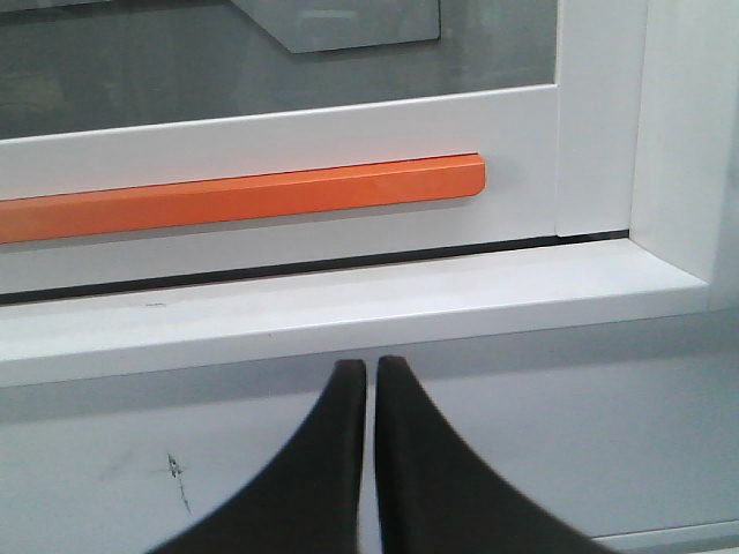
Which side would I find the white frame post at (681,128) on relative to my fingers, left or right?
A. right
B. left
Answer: A
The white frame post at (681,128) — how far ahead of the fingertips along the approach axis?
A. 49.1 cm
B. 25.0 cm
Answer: B
